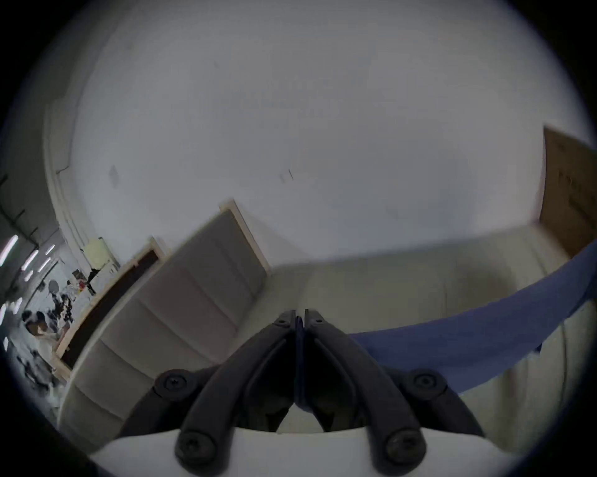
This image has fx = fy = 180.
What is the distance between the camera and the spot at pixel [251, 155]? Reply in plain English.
The spot at pixel [251, 155] lies at roughly 563mm from the camera.
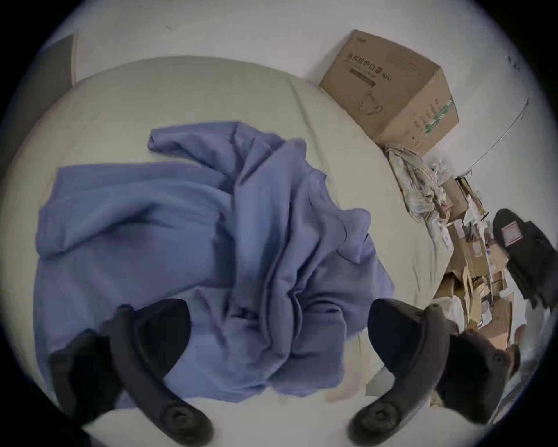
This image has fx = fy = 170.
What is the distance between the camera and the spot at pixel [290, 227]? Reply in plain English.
The spot at pixel [290, 227] lies at roughly 146mm from the camera.
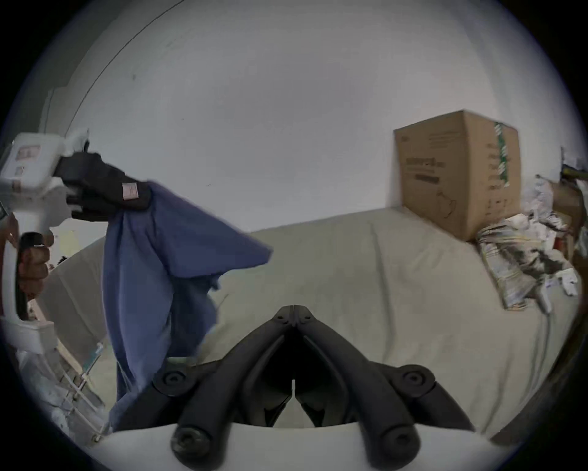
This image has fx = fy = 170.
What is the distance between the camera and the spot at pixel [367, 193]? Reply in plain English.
The spot at pixel [367, 193] lies at roughly 1022mm from the camera.
